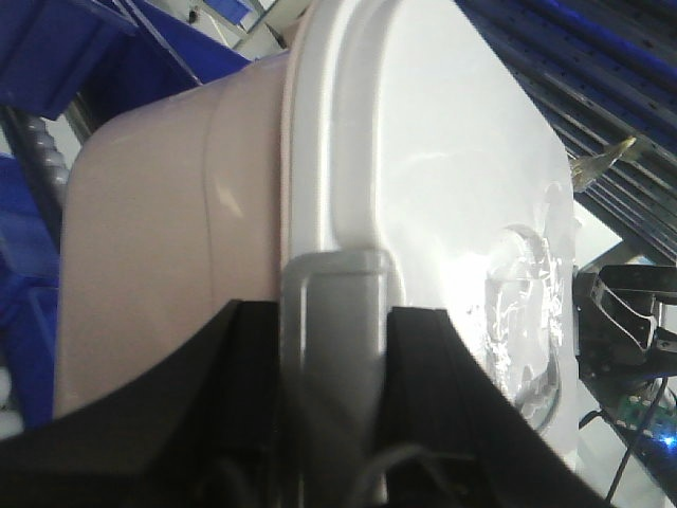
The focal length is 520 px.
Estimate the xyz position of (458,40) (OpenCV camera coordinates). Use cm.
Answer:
(4.2, -6.1, 16.6)

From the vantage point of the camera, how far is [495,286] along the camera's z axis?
18.3 cm

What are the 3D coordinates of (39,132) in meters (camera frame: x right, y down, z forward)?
(-0.350, -0.121, 0.642)

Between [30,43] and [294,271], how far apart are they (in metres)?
0.613

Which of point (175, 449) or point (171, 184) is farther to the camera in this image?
point (171, 184)

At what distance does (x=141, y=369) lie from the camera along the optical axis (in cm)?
15.4

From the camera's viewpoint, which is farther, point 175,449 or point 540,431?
point 540,431

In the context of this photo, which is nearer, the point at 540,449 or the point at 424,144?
the point at 540,449

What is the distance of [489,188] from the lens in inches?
7.22

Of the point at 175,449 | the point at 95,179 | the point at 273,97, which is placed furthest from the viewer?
the point at 95,179

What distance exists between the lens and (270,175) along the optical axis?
0.129 metres

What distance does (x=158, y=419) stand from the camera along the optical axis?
0.069 metres

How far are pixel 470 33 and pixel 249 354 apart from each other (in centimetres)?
13.3

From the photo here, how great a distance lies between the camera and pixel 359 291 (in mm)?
106

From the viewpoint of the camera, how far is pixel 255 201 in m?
0.130

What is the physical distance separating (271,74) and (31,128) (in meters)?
0.613

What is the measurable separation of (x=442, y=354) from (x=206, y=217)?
75 mm

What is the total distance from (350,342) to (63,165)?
0.595 metres

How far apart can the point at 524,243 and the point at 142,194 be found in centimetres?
14.5

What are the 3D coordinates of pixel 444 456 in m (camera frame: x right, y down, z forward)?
(0.015, 0.029, 0.068)

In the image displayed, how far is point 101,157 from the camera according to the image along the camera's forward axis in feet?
0.579

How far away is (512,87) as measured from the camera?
211 millimetres

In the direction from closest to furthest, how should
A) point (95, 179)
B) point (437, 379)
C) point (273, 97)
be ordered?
point (437, 379) → point (273, 97) → point (95, 179)
